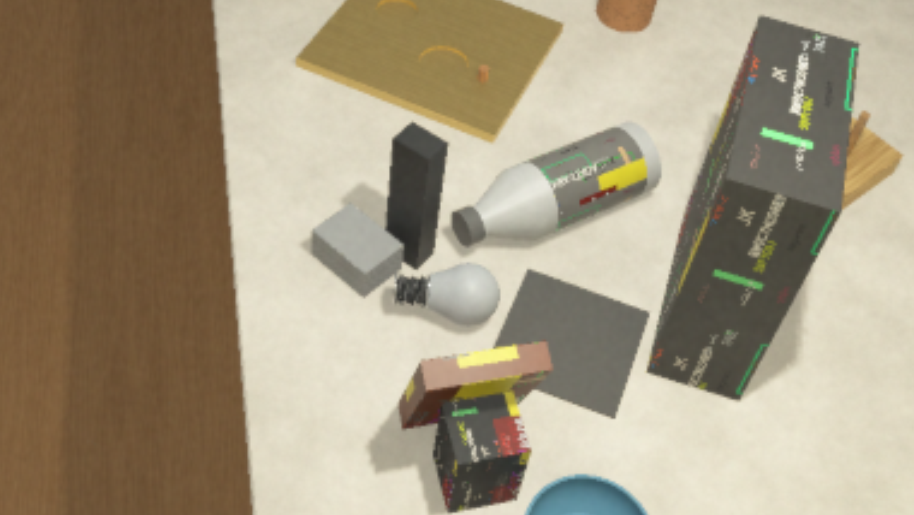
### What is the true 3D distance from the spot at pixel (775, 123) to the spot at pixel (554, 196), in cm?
around 21.2 centimetres

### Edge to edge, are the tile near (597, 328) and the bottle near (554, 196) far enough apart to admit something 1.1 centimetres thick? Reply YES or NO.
YES

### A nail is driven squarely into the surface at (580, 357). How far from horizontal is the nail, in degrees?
around 90 deg

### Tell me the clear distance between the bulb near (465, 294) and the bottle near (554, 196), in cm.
around 2.1 centimetres

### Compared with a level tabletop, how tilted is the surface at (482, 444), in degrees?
around 0 deg

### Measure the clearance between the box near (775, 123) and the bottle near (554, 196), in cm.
around 2.8 centimetres

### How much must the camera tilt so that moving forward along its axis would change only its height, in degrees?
around 39 deg

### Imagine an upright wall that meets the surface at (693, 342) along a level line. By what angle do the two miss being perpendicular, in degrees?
around 90 deg

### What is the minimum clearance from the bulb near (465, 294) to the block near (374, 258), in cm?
around 1.2 centimetres

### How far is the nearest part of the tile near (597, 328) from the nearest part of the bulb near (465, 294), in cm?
around 1.3 centimetres

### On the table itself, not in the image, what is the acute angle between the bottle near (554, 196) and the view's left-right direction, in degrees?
around 31 deg

